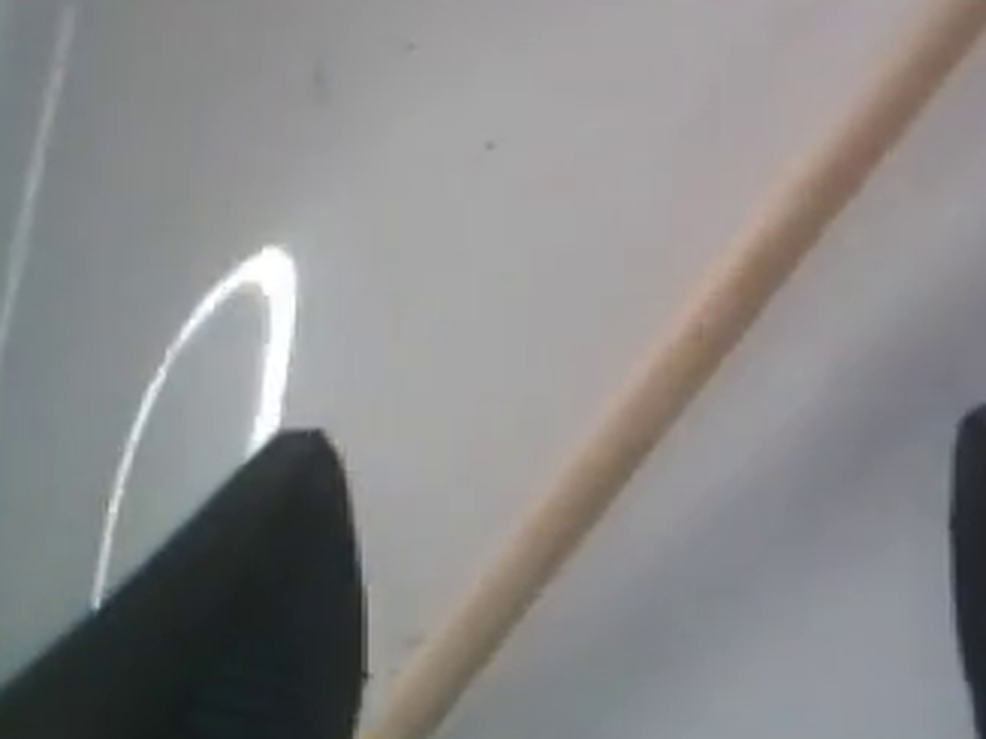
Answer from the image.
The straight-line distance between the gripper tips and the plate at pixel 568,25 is 10.1 cm.
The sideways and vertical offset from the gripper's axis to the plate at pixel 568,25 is 0.8 cm to the left and 3.0 cm up.
